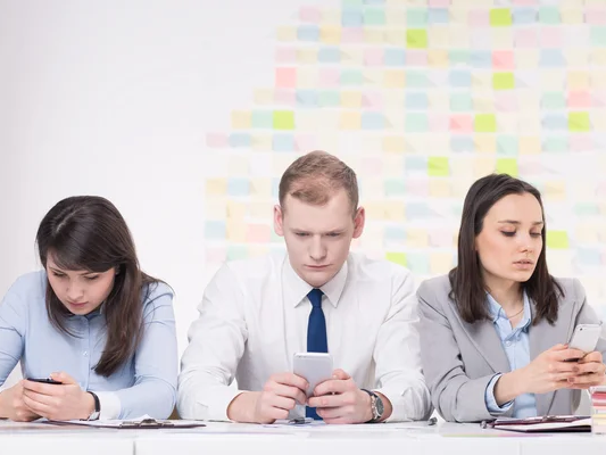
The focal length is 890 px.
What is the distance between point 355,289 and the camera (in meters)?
2.80

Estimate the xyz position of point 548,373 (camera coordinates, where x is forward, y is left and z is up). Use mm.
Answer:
(2167, -599, -356)

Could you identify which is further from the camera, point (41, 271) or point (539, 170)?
point (539, 170)

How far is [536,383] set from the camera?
220 cm

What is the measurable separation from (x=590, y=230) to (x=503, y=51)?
0.91 meters

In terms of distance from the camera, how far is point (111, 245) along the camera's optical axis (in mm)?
2498

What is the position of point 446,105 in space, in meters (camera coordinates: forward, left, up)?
(4.11, -0.66, 0.57)

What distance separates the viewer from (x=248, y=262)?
2.83 metres

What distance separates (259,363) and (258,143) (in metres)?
1.55

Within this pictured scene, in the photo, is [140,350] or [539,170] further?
[539,170]

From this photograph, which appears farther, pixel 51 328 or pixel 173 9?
pixel 173 9

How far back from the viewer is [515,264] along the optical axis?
254cm

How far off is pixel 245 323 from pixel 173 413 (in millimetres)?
350

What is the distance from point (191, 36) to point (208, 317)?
183 cm

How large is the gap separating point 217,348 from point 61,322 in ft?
1.52

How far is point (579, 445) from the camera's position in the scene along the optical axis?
1.57 meters

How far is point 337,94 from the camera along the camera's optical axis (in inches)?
162

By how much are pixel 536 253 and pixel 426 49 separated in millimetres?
1815

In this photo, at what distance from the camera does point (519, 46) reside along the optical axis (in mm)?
4117

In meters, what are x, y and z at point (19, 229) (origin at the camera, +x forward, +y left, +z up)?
(4.03, 1.29, -0.01)

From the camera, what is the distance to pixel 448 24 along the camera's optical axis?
4.14 metres
